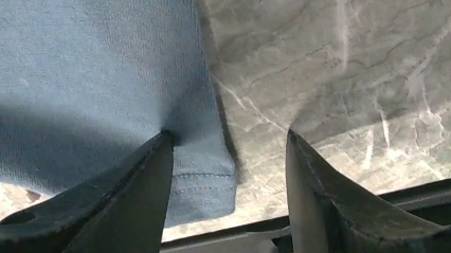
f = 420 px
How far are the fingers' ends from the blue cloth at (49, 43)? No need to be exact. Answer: 7 centimetres.
